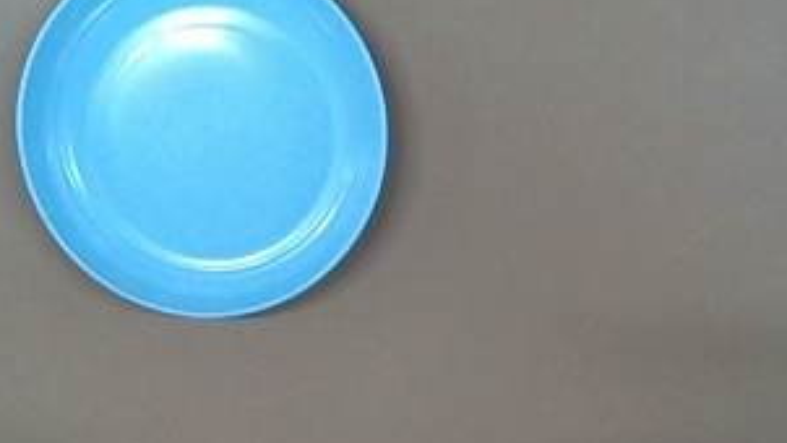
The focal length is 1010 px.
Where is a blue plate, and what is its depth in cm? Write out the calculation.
Position in the image: (199, 102)
Endpoints: (19, 130), (386, 130)
Apparent span = 386 − 19 = 367 px
True span ≈ 19.8 cm
Depth = focal length × true span / apparent span = 1010 × 19.8 / 367 = 54.5 cm
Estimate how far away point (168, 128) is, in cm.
55.4
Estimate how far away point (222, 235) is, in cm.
56.5
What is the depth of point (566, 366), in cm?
58.5
